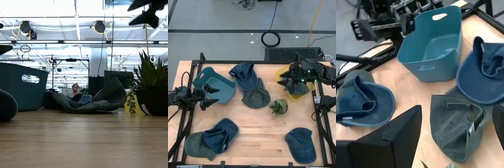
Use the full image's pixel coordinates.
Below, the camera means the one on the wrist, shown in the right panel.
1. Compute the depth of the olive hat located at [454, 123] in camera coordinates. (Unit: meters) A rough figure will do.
0.39 m.
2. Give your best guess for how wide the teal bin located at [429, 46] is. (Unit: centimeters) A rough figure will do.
20 cm.
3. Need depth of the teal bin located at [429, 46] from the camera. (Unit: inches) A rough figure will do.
25 in.
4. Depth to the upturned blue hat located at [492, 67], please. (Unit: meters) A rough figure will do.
0.45 m.
